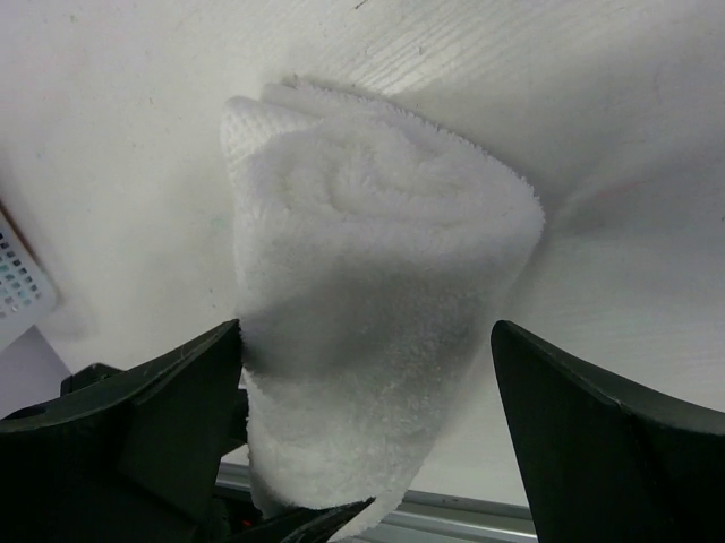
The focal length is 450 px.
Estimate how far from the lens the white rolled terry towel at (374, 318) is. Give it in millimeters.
135
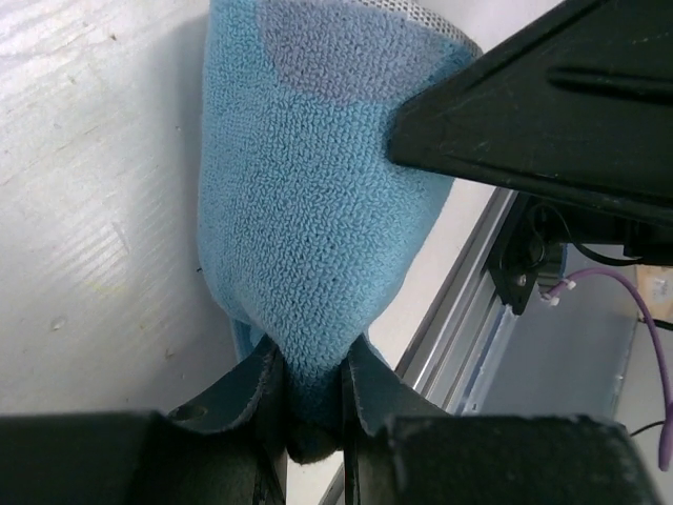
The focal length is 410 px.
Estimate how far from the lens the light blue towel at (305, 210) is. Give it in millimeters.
102
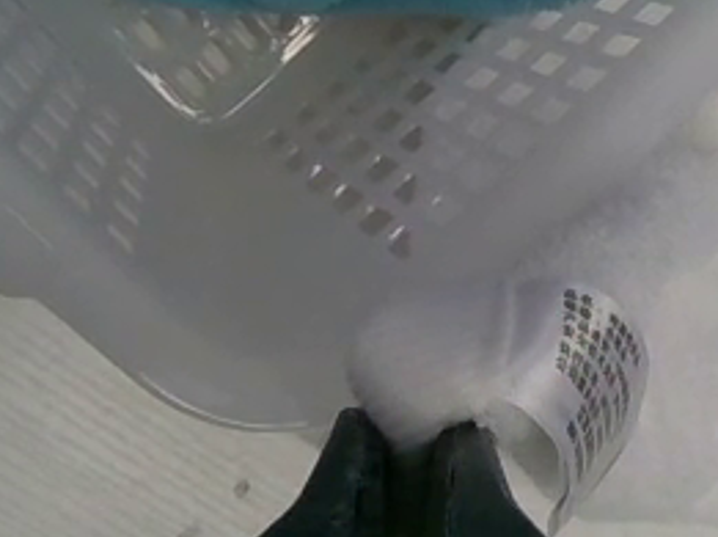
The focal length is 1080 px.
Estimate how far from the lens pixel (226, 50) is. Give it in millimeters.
285
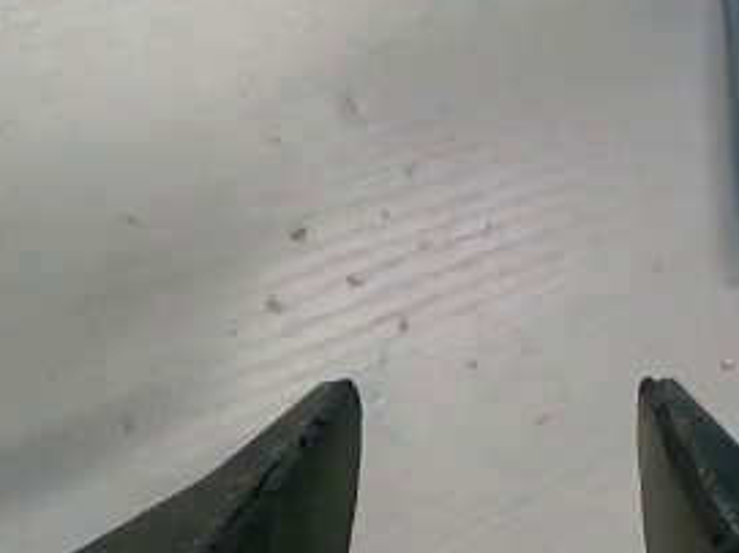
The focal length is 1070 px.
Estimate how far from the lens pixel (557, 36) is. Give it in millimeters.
245
